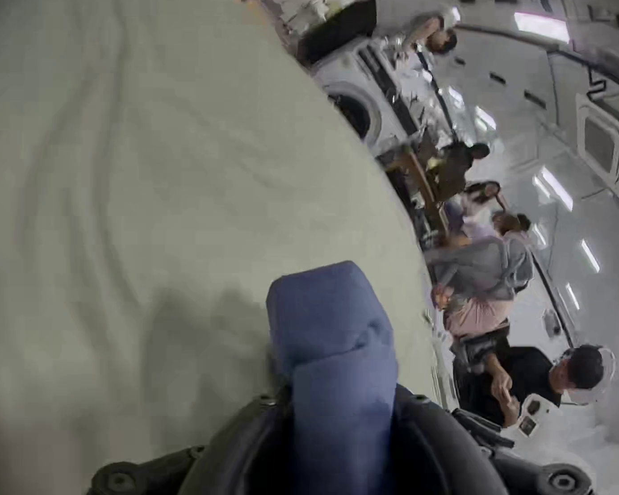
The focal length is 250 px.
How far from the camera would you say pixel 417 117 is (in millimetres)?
1438

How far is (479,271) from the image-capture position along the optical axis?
1207 millimetres

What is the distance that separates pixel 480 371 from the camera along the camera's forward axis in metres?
0.944

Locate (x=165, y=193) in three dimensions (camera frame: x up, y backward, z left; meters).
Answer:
(0.039, -0.157, 0.099)

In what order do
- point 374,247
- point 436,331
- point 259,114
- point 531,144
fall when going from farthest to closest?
1. point 531,144
2. point 436,331
3. point 374,247
4. point 259,114

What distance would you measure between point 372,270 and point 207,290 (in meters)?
0.333

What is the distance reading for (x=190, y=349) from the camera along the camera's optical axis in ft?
0.425

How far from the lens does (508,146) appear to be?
502.8 centimetres

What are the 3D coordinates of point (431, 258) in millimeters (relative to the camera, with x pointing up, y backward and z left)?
(-56, -1385, -718)

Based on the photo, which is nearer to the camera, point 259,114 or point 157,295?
point 157,295

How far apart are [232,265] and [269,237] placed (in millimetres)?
60

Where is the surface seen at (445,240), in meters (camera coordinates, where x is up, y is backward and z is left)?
(0.061, -1.561, -0.920)

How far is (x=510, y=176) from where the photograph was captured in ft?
17.366

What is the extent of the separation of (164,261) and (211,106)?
7.24 inches

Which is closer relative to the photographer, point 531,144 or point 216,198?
point 216,198

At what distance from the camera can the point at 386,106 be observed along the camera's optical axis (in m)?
1.160

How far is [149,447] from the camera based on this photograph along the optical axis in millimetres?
81

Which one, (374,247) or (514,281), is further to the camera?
(514,281)

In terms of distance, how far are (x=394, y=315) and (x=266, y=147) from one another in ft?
1.193

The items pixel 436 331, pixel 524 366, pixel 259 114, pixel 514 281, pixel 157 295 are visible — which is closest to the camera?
pixel 157 295

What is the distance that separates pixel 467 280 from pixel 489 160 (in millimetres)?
6281

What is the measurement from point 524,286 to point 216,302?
1603 millimetres

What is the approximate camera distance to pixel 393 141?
4.314ft
